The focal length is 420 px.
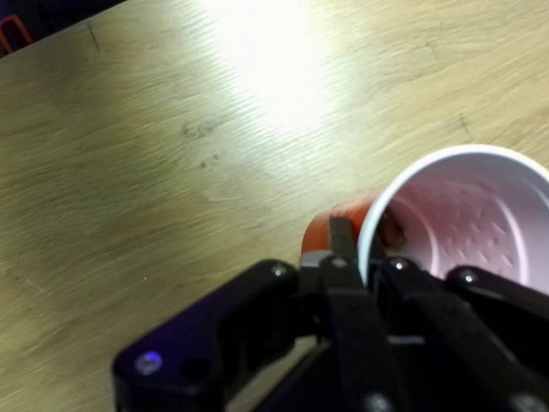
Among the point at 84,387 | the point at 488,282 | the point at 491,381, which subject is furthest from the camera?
the point at 84,387

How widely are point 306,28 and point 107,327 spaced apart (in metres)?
0.291

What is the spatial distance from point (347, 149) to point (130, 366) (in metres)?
0.282

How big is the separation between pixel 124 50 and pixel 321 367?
13.05 inches

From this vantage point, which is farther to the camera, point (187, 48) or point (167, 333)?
point (187, 48)

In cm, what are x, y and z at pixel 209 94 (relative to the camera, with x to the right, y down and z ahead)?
(-5.4, -9.1, 34.2)

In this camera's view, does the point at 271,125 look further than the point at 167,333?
Yes

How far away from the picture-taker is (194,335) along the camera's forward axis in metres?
0.094

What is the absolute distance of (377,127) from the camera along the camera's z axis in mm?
341

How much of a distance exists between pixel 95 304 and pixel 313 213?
191 millimetres

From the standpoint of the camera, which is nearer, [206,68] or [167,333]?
[167,333]

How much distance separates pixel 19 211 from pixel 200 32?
0.688 ft

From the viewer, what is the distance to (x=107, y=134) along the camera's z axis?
1.123ft

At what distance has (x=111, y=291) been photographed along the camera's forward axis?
13.30 inches

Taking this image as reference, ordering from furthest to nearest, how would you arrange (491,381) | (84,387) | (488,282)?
(84,387)
(488,282)
(491,381)

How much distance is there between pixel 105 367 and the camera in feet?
1.100

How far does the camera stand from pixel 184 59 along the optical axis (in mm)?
343

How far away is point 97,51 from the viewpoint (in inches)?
13.54

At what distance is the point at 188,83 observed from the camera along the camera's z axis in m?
0.342

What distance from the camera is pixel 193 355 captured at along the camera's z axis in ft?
0.291

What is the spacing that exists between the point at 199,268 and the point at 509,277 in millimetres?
224

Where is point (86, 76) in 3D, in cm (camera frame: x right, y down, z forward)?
(-15.5, -10.7, 34.3)

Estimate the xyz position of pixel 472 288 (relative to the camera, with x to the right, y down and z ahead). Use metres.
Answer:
(0.054, 0.023, 0.117)
